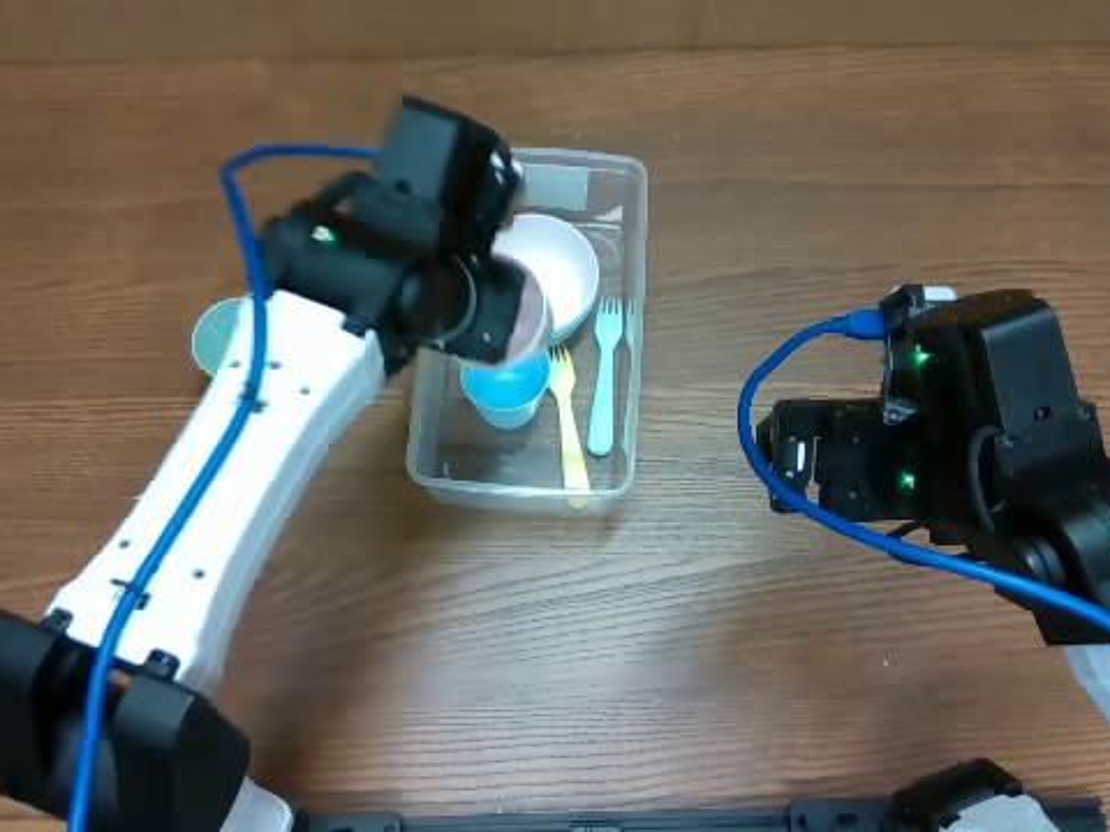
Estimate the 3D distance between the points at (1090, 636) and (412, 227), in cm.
36.5
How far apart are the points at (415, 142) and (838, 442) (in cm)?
27.9
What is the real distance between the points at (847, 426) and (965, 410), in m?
0.101
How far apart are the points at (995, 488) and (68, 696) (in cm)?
41.9
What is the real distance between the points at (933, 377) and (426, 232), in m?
0.261
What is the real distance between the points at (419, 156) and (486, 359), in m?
0.161
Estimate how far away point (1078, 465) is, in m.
0.474
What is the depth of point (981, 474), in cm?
49.7
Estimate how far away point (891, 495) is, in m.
0.567
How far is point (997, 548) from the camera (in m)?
0.444
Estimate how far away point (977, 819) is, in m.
0.663
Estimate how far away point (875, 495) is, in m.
0.586
